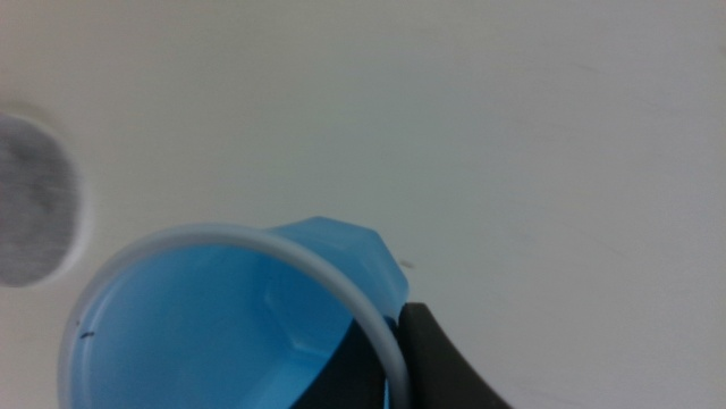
Prompt: please estimate depth for the spot at (509, 217)
Tell me briefly.
Response: That's 258 mm.

Prompt: what depth is the spot at (632, 86) at
Tell me briefly.
Response: Maybe 249 mm.

Prompt: Could you check if the spot at (2, 387) is closer to the camera than 200 mm? Yes or no?
Response: no

Prompt: What's the distance to the spot at (40, 261) from the camera position? Tell me briefly.
Response: Close to 269 mm.

Prompt: Camera-to-spot at (296, 41) range? Tell me briefly.
Response: I'd say 263 mm.

Prompt: depth from camera for the spot at (669, 213)
Tell me briefly.
Response: The camera is 250 mm from the spot at (669, 213).

